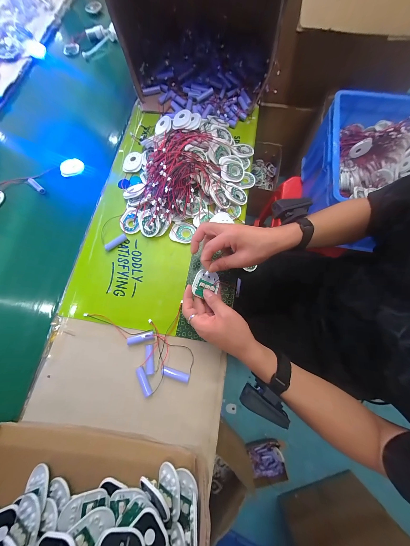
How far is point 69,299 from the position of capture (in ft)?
1.213

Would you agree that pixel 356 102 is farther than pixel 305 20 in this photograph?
No

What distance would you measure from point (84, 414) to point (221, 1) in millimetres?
1056

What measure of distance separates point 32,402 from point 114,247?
0.309 meters

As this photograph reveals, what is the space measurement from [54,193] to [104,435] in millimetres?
882

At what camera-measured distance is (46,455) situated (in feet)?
0.957

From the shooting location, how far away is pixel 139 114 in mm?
533

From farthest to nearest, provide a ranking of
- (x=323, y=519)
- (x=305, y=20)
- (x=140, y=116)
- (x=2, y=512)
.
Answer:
(x=323, y=519), (x=305, y=20), (x=140, y=116), (x=2, y=512)

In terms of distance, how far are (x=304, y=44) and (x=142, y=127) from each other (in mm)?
856

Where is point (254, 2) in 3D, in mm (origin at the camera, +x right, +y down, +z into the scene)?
(149, -813, 548)

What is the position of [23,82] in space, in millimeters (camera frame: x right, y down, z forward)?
(-629, -660, 633)

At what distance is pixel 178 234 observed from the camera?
40.3cm

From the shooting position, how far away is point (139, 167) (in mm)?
453

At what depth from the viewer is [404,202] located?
289 millimetres

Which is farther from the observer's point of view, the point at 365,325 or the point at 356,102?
the point at 356,102

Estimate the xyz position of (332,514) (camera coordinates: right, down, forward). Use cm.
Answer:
(56.2, 106.4, 80.5)

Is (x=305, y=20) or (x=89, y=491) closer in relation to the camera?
(x=89, y=491)

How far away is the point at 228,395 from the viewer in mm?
989

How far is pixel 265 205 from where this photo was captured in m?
1.032

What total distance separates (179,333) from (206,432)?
16.6 cm

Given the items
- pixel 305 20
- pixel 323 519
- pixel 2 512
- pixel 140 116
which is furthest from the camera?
pixel 323 519

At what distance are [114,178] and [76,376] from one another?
1.489 ft

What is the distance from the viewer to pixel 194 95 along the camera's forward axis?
517mm
